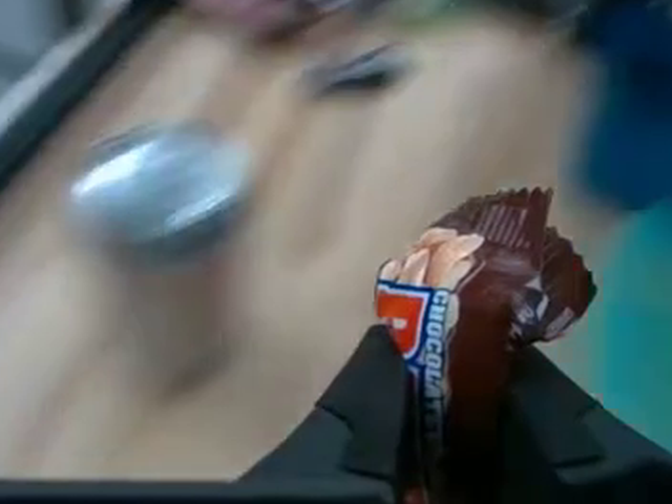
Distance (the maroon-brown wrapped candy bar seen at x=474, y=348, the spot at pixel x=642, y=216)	41cm
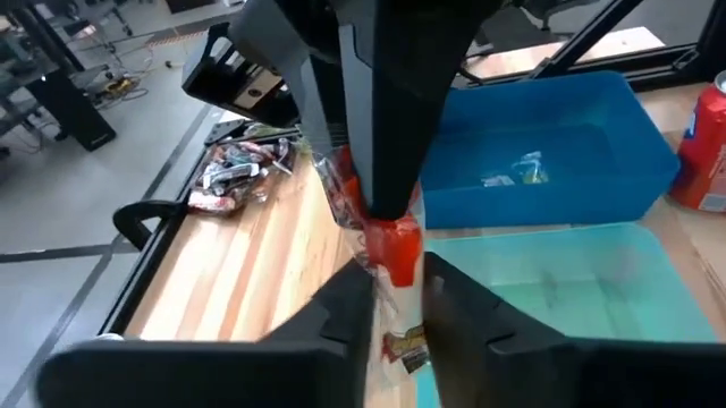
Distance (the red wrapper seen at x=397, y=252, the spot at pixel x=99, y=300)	211cm
